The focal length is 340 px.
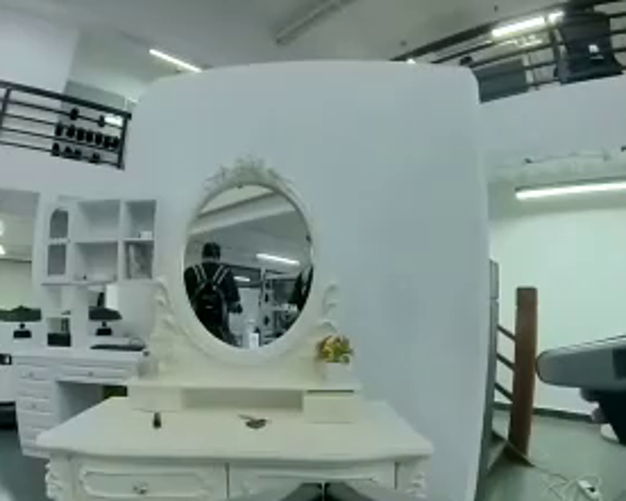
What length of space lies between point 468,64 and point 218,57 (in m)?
3.430

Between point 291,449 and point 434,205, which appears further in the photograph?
point 434,205

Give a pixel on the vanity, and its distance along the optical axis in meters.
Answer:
(241, 429), 0.810 meters

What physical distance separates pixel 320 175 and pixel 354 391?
1026mm

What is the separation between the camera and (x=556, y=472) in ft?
5.799

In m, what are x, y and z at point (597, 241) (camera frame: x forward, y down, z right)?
(3.023, -0.219, 2.970)

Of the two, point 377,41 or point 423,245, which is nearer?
point 423,245

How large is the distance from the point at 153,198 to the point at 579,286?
405.4 cm

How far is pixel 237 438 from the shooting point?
747 mm

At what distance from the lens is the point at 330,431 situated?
802mm

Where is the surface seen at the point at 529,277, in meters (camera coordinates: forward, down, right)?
(3.390, 0.223, 2.370)

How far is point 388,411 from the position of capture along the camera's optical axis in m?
0.991

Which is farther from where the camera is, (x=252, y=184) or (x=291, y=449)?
(x=252, y=184)

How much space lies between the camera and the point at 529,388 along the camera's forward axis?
2191 mm

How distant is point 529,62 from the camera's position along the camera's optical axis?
2791 mm

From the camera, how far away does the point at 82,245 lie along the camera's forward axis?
2.388 meters

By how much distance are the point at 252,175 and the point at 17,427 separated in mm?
3137

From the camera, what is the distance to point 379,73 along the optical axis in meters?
1.542
